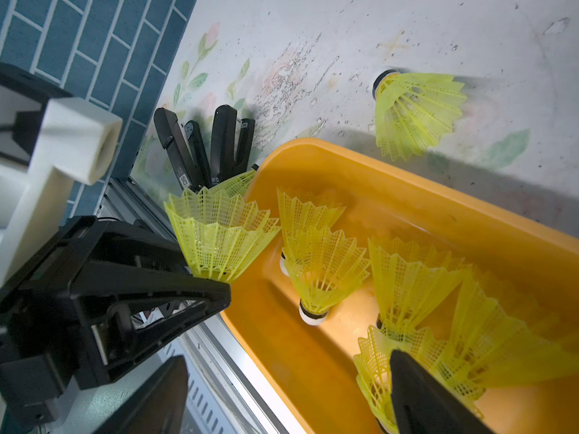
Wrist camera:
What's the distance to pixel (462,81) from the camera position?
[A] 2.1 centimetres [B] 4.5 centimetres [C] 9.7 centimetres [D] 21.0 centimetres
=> [D]
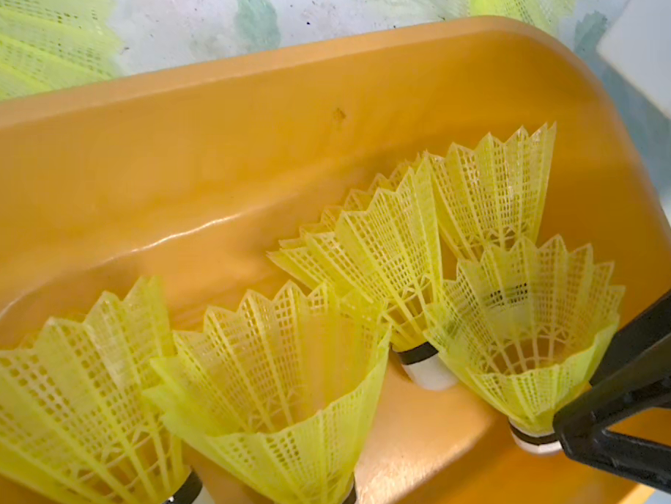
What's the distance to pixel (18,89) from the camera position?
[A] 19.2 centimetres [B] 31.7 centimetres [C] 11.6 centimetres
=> [A]
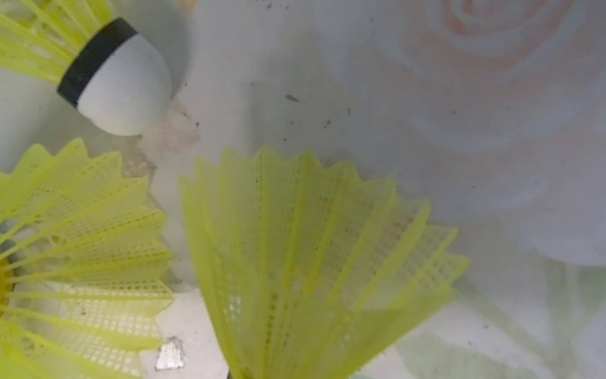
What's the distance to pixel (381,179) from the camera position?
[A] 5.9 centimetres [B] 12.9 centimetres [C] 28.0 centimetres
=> [B]
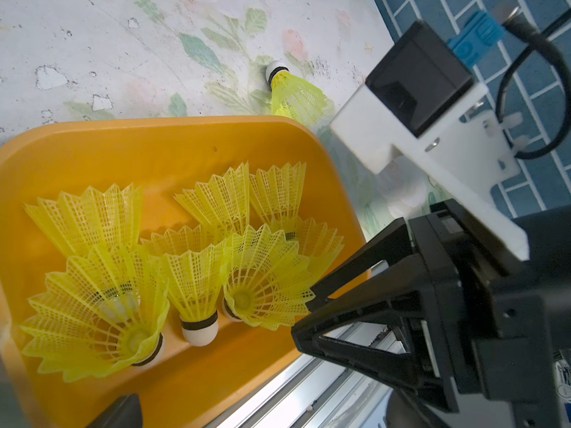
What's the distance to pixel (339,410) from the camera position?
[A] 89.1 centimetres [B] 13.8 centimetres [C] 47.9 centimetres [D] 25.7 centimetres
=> [D]
